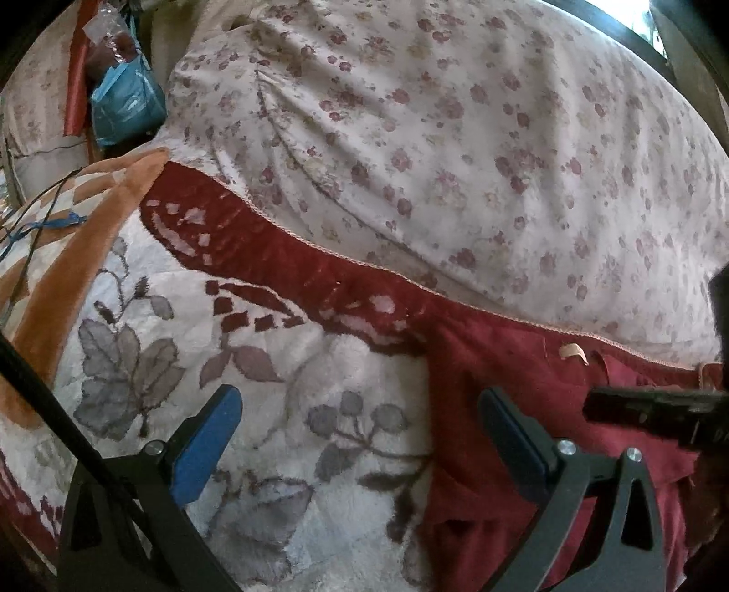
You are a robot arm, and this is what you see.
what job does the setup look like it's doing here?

It looks like handling clothing laid on a blanket, possibly to fold or tidy it.

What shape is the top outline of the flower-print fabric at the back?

It curves in a broad, rounded arch.

What's the range from the camera to the dark red garment at x=538, y=378? Round it.

0.19 metres

How far away does the fleecy blanket at x=254, y=392 sit from the point where this was shot? Round it.

0.20 metres

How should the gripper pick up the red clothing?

Pinch a loose fold of it gently and lift slowly so the blanket underneath isn't grabbed too.

